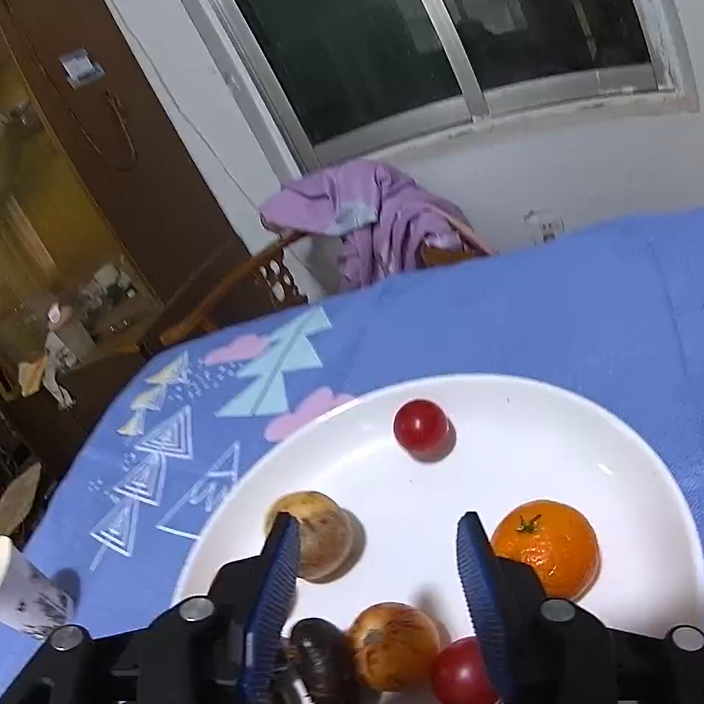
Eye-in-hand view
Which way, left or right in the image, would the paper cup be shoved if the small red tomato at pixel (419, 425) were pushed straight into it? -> left
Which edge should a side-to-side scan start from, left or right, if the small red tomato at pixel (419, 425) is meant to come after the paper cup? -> left
